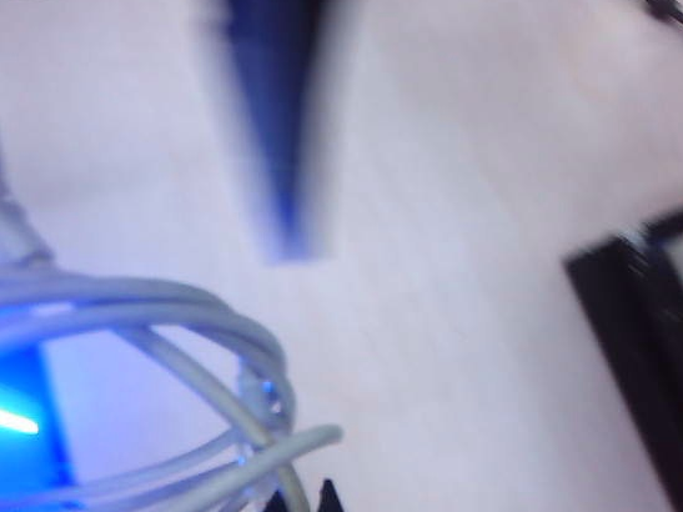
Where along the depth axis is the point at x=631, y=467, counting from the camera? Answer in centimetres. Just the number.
34.3
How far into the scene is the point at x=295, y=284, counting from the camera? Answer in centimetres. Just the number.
36.2
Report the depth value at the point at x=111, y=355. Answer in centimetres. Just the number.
33.9
